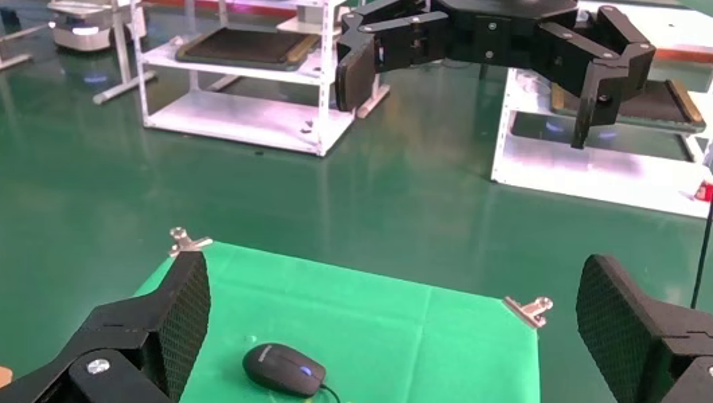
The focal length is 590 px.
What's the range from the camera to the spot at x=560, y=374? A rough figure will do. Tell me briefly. The camera sees the spot at x=560, y=374 at a depth of 1.6 m.
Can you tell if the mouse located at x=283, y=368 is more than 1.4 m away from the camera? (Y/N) N
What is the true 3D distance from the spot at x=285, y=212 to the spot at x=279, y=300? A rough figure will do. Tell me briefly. The distance from the spot at x=285, y=212 to the spot at x=279, y=300 is 1.4 m.
